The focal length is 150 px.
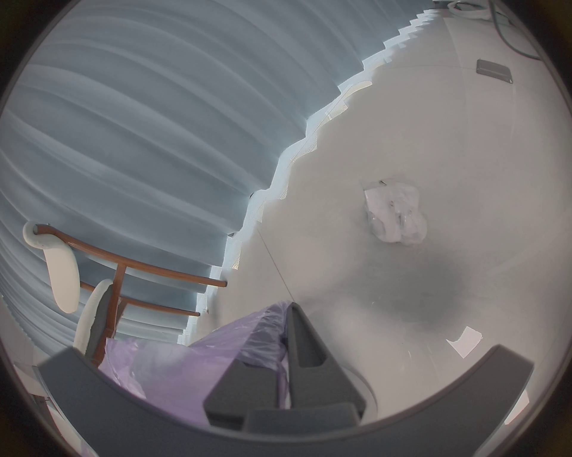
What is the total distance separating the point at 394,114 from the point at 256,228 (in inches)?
21.32

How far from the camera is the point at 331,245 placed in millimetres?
304

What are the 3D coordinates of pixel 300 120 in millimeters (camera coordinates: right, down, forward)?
(50, -368, 456)

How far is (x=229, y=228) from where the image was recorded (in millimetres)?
536

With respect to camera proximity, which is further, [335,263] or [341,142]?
[341,142]

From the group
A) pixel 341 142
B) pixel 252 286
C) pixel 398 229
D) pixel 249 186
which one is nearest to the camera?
pixel 398 229

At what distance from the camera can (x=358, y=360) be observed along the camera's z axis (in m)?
0.179

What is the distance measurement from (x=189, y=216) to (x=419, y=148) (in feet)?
2.150

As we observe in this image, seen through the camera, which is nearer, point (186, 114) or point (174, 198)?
point (186, 114)

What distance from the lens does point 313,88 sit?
407mm

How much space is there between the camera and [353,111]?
380 mm

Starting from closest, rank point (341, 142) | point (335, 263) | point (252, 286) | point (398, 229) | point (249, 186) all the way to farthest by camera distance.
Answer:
point (398, 229), point (335, 263), point (341, 142), point (252, 286), point (249, 186)

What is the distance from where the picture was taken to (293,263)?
1.186 ft

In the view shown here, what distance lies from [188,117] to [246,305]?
564mm

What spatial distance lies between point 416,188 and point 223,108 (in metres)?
0.519

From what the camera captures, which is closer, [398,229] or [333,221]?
[398,229]

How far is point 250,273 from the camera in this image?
18.96 inches

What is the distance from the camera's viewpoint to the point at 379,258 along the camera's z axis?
224 mm

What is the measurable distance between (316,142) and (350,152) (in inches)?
6.58

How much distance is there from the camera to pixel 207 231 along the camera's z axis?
560 millimetres

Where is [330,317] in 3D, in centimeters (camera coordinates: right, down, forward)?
(8.0, 15.7, 24.7)

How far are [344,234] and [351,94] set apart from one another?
1.700ft

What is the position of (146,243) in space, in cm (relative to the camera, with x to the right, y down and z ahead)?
(-46.5, 5.0, 40.7)
